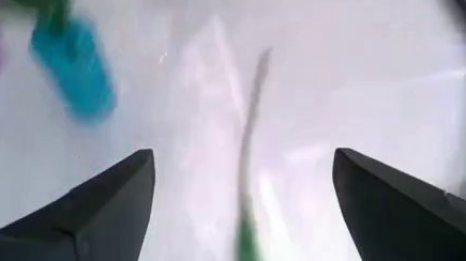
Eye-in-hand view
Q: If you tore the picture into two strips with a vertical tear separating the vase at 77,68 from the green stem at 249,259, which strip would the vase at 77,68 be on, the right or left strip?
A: left
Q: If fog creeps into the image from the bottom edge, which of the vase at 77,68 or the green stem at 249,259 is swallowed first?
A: the green stem
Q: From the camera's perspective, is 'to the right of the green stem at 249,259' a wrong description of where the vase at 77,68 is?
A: yes
